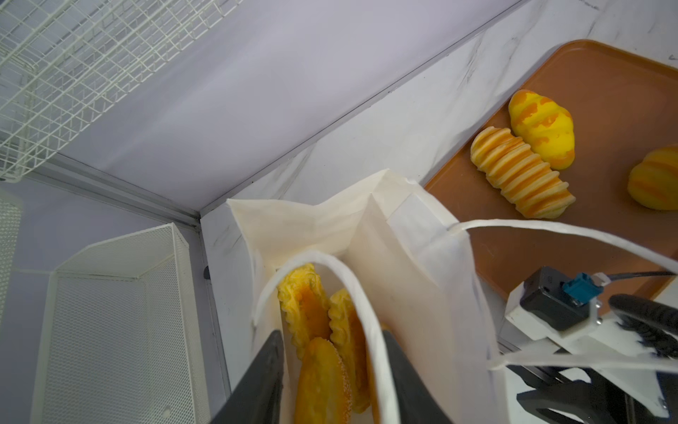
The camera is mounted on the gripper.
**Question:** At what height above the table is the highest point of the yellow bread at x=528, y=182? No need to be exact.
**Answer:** 2 inches

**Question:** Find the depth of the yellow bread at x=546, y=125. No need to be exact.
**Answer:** 13 inches

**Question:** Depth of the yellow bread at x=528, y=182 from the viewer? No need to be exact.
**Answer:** 12 inches

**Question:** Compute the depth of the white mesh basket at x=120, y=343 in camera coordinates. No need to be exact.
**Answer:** 12 inches

